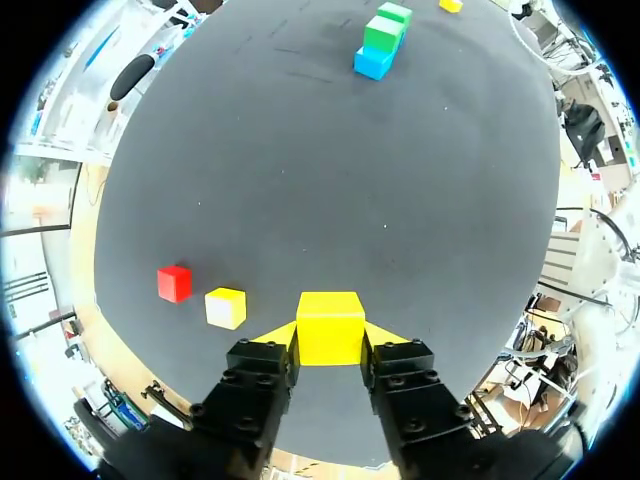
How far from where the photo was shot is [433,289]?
18.5 centimetres

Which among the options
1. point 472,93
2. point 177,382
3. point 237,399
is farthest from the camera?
point 177,382

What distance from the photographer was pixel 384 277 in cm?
18.6

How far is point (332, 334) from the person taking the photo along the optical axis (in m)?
0.099

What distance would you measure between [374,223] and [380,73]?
0.156 metres

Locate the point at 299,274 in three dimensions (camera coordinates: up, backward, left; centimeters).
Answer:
(-2.7, -19.0, 2.8)

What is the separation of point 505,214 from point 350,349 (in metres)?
0.218

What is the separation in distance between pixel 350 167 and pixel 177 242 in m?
0.204

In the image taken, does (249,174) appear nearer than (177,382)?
Yes

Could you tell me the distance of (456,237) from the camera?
179 millimetres

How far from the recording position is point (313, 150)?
18.0 centimetres

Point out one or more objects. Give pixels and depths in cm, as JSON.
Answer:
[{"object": "small red cube", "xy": [175, 283], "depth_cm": 17.0}]

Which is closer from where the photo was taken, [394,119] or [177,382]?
[394,119]

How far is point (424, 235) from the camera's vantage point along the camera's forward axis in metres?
0.181

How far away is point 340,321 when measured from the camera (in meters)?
0.098

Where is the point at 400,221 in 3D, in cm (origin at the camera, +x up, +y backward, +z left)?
(2.1, -18.1, -6.3)

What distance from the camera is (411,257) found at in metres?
0.183

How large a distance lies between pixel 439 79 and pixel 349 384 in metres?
0.367
